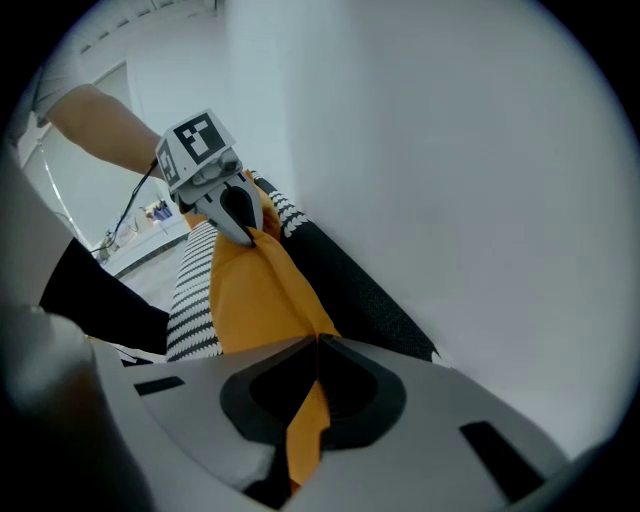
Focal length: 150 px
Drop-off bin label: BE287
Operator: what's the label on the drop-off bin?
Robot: The drop-off bin label is BE287.
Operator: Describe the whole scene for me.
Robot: A grey gripper with black fingertips is pinching one end of an orange-yellow cloth, while a second gripper with black-and-white markers on it holds the cloth further away. A person's arm reaches in from the left, and there is black and white patterned material beneath the cloth. A plain pale wall fills the right side.
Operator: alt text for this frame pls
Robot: Two grippers holding an orange-yellow cloth
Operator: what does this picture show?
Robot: Two grippers are holding an orange-yellow cloth over black and white patterned material, next to a plain pale wall.
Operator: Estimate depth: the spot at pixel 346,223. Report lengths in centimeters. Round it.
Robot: 25 cm or so.
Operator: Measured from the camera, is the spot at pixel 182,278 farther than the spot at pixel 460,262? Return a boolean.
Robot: true
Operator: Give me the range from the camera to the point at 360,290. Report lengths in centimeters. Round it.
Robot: Roughly 24 cm from the viewpoint.
